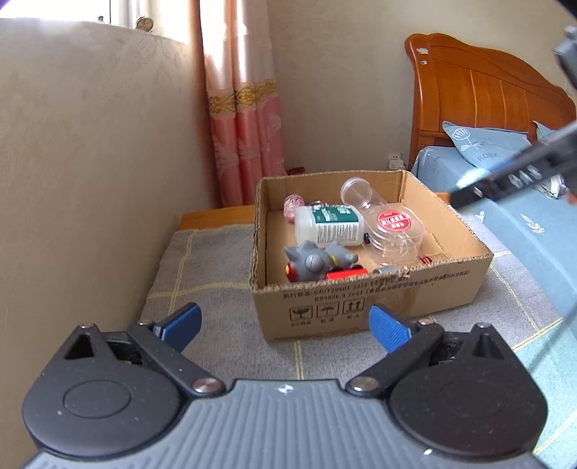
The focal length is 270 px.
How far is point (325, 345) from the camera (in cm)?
24.8
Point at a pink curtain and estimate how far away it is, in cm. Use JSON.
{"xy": [245, 119], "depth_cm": 62.0}
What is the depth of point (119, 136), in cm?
27.5
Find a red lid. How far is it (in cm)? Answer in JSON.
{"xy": [393, 225], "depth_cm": 30.2}
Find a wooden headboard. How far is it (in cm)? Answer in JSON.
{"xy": [479, 97], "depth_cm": 99.0}
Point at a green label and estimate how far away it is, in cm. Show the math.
Pixel: (330, 225)
Edges: (315, 224), (358, 222)
Size in the image = sqrt((358 - 315)^2 + (224 - 222)^2) = 43 px
Actual size: about 5.3 cm
Distance = focal length * actual size / size in the image = 270 * 5.3 / 43 = 33.3 cm
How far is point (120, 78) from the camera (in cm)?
25.2
